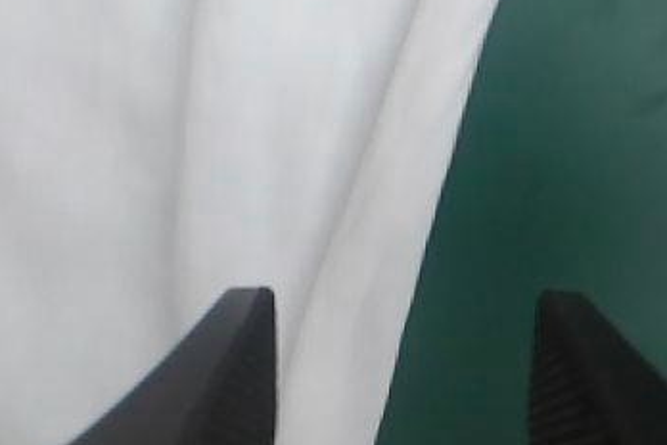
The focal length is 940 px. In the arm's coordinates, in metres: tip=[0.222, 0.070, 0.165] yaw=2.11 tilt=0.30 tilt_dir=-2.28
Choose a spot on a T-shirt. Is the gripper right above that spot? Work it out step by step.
T-shirt: at (69, 39)
Spot straight below the gripper: (436, 221)
Offset right in the picture ≈ -0.080 m
Offset up in the picture ≈ 0.038 m
Picture right, in the arm's axes = (cos(yaw), sin(yaw)) = (cos(2.11), sin(2.11)) = (-0.513, 0.858)
Picture up, in the arm's axes = (-sin(yaw), cos(yaw)) = (-0.858, -0.513)
Move = offset right · picture right + offset up · picture up = -0.080 · (-0.513, 0.858) + 0.038 · (-0.858, -0.513) = (0.008, -0.088) m
Target = tip + move = (0.222, 0.070) + (0.008, -0.088) = (0.230, -0.018) m
Length of the move = √(0.008² + (-0.088)²) = 0.088 m
Lined up (within 0.02 m)? 0.088 ≥ 0.02, so no
